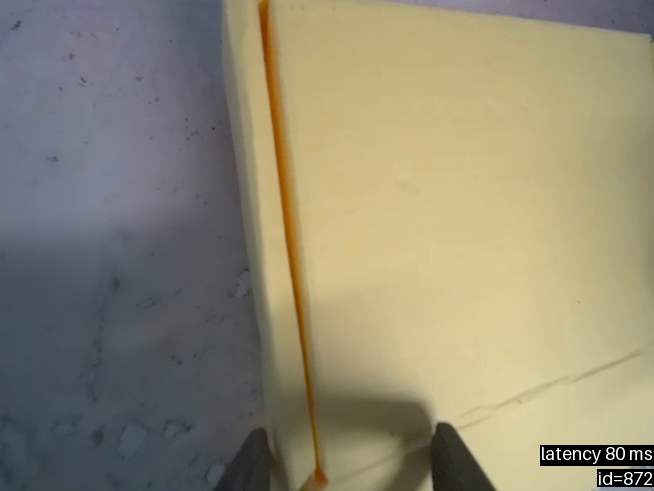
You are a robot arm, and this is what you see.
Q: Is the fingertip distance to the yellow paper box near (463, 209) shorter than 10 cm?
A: yes
